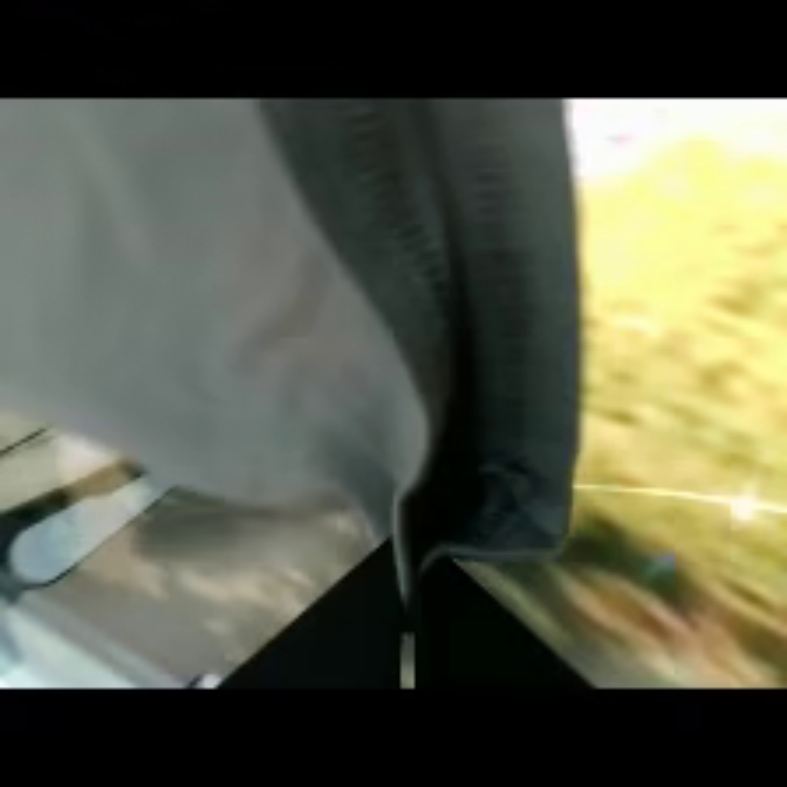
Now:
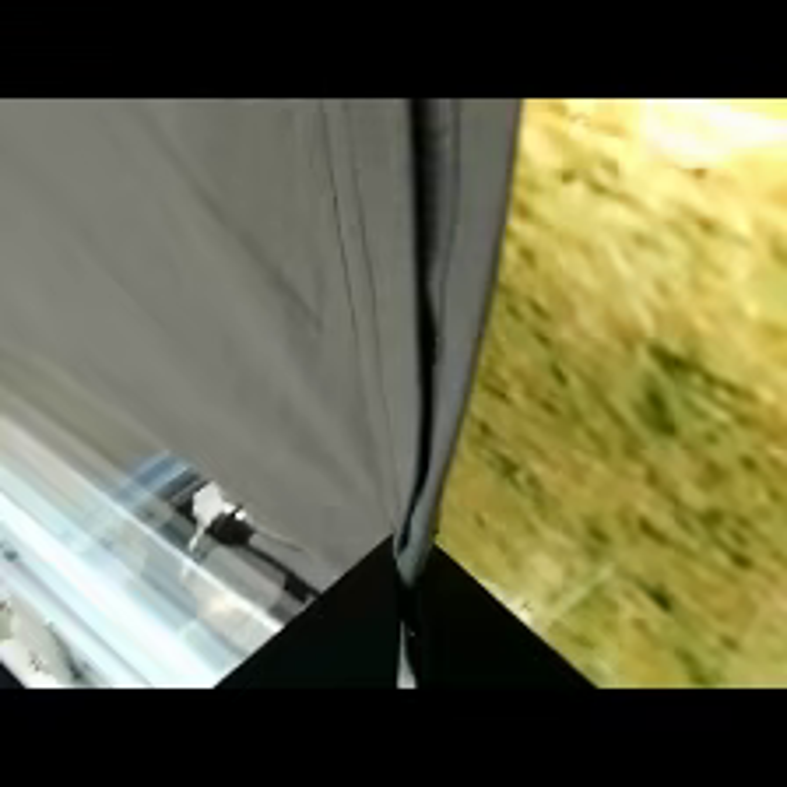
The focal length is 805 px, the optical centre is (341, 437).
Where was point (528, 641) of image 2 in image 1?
on the gripper
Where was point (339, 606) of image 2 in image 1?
on the gripper
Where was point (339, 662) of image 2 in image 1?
on the gripper
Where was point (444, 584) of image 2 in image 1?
on the gripper
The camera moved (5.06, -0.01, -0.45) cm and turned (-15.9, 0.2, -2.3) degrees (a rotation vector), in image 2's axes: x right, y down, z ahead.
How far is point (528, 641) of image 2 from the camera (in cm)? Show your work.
Same point in image 1: it moves with the camera, so can't triangulate
Depth ≈ 11.6 cm
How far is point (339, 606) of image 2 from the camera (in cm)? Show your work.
Same point in image 1: it moves with the camera, so can't triangulate
Depth ≈ 12.7 cm
